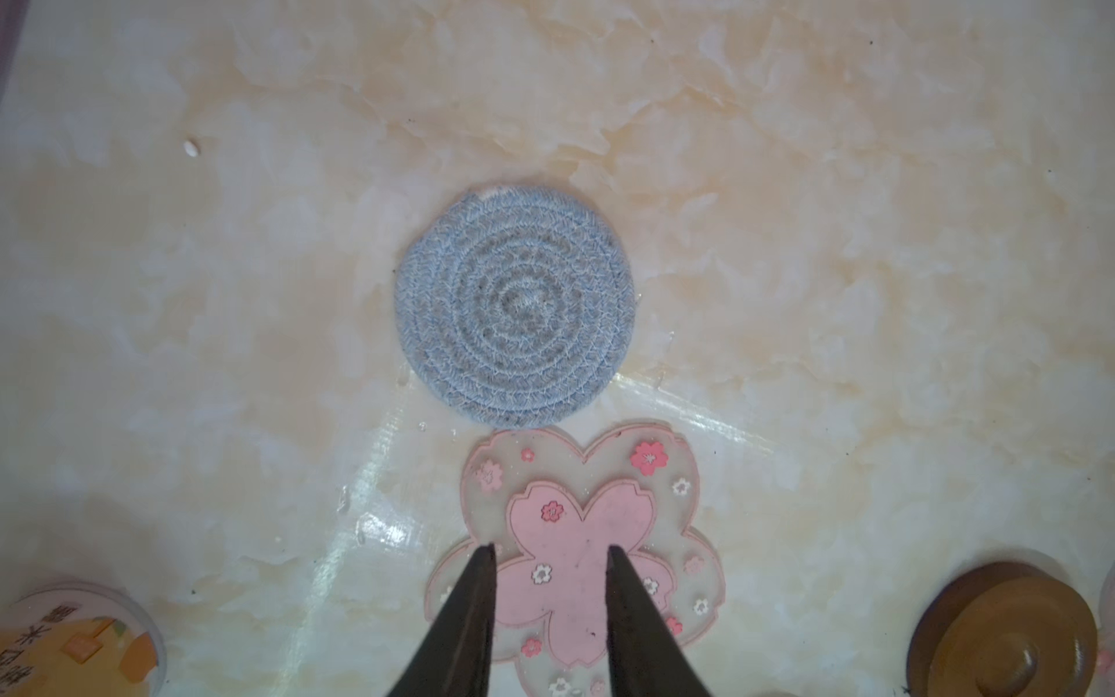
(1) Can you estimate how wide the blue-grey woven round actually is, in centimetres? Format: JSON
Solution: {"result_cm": 10.8}
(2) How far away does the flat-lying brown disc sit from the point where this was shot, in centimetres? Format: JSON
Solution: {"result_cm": 21.9}
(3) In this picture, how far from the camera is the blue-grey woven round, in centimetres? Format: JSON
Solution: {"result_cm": 17.9}
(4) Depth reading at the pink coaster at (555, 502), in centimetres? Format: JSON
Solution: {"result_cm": 19.6}
